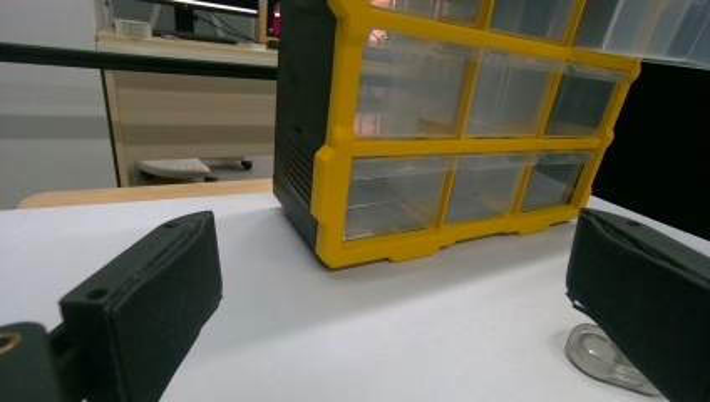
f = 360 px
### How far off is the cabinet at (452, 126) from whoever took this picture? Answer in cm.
33.3

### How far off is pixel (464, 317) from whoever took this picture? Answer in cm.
29.2

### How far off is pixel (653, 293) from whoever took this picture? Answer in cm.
6.8

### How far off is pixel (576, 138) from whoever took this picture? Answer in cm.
43.1

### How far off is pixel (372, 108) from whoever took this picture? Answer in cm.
28.6

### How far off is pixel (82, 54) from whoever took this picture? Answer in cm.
84.6

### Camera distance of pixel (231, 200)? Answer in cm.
43.6

